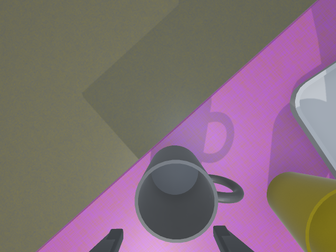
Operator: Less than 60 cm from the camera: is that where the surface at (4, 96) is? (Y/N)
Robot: N.
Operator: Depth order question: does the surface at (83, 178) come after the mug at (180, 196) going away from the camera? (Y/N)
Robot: Y.
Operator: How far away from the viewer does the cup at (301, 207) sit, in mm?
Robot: It's roughly 196 mm from the lens.
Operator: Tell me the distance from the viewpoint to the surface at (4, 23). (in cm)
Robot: Estimated at 116.7 cm.
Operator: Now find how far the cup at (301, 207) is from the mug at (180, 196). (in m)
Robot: Around 0.137 m.
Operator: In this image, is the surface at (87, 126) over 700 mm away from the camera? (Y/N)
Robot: Y.
